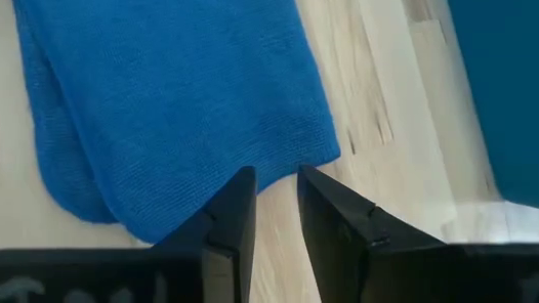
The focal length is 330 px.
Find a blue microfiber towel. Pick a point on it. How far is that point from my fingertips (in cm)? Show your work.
Where the fingertips would meet: at (273, 177), depth ≈ 10.9 cm
Blue microfiber towel: at (175, 88), depth ≈ 16.2 cm
Ahead = object depth - fingertip depth = 16.2 - 10.9 = 5.3 cm
Right of the fingertips ≈ -4.2 cm
Down from the fingertips ≈ -3.4 cm
Distance = √(ahead² + right² + down²) = √(5.3² + (-4.2)² + (-3.4)²) = 7.6 cm
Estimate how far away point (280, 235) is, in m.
0.186
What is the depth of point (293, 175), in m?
0.194
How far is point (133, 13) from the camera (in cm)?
15.8
